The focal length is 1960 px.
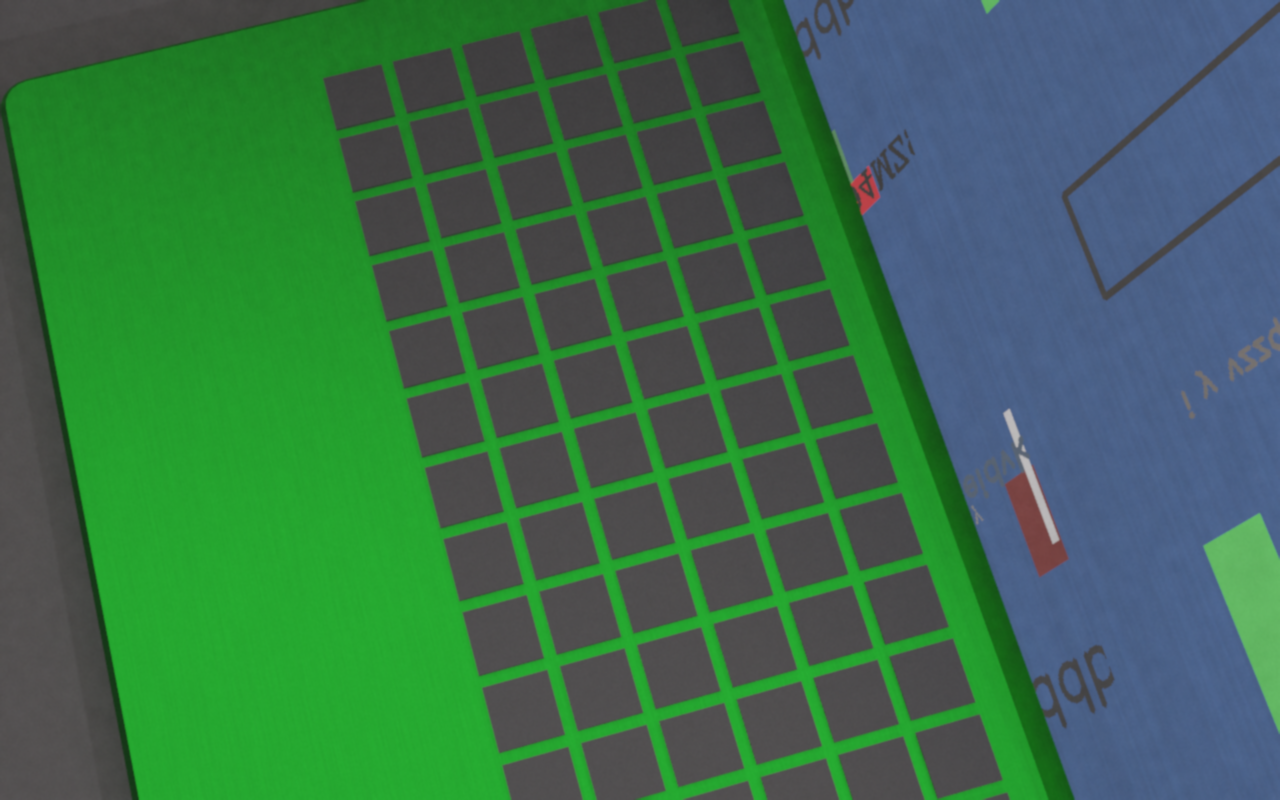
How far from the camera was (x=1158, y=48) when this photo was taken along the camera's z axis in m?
0.406

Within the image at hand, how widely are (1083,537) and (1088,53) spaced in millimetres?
106

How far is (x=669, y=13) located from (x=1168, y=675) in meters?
0.224

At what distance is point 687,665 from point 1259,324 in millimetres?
155

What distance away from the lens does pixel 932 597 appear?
47.0 centimetres

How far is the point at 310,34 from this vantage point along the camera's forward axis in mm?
526

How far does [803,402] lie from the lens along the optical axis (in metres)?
0.488

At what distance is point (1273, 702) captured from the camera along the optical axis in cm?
39.2

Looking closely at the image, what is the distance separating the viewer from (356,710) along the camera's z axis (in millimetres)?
459

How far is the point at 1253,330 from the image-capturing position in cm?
38.9

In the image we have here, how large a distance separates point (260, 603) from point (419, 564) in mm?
39

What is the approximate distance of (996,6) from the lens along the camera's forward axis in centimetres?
44.9

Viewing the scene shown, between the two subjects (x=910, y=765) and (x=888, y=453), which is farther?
(x=888, y=453)

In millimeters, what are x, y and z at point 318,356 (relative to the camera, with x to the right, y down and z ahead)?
(-81, -11, 492)

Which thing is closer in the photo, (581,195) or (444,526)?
(444,526)

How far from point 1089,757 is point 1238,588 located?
0.206ft

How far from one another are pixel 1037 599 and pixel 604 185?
0.508 ft

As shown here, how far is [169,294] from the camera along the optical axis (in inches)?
19.59

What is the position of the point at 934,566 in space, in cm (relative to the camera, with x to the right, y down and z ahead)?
(7.1, 4.0, 47.4)

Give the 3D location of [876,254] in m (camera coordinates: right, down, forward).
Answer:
(0.060, -0.037, 0.495)
